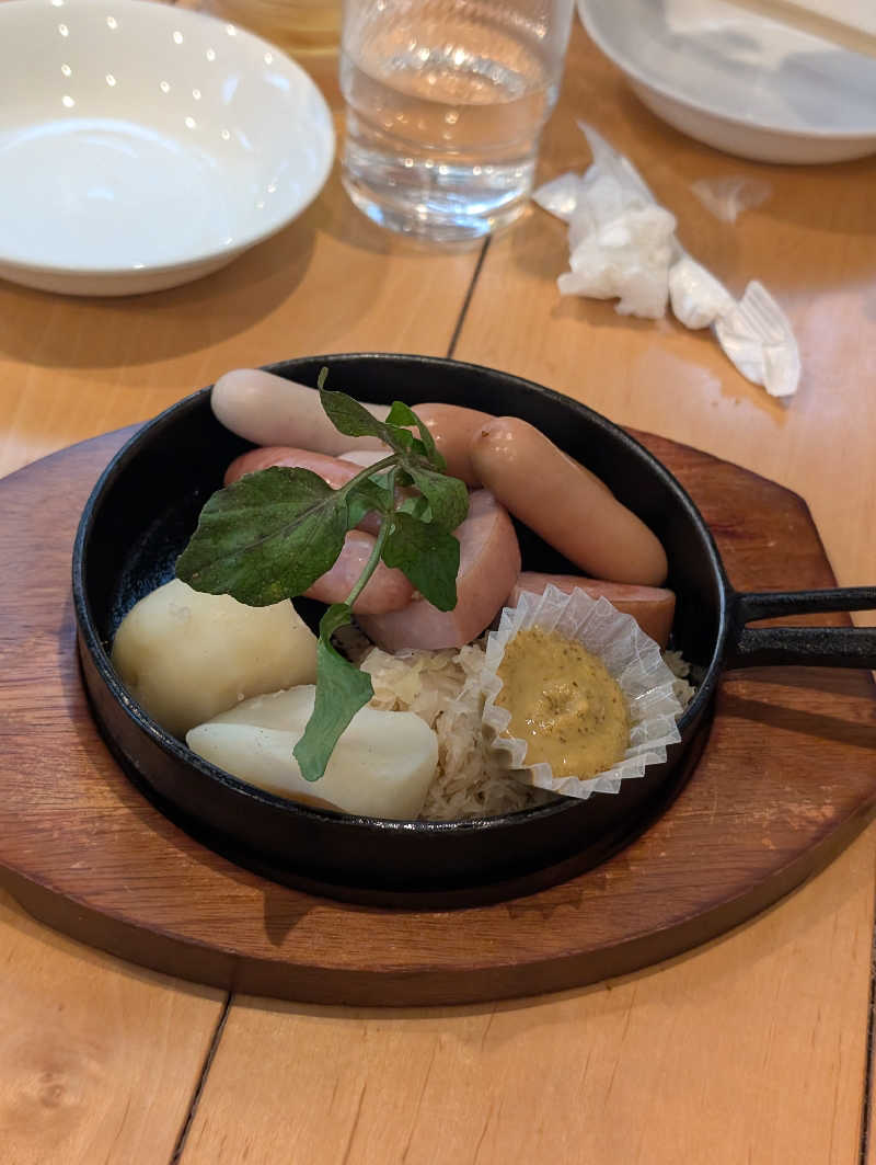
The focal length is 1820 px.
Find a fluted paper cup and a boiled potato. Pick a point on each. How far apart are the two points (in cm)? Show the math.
Fluted paper cup: at (617, 661), depth ≈ 45.9 cm
Boiled potato: at (354, 766), depth ≈ 41.7 cm
Difference in the image plane ≈ 6.8 cm
Depth difference = 45.9 - 41.7 = 4.2 cm
Distance = sqrt(difference in the image plane^2 + depth difference^2) = sqrt(6.8^2 + 4.2^2) = 8.0 cm
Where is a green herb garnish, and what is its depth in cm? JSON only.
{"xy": [310, 539], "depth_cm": 40.3}
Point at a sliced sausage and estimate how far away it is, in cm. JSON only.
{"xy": [564, 503], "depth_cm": 46.7}
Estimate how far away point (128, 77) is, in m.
0.665
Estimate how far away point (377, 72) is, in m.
0.632
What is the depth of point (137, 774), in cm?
43.8
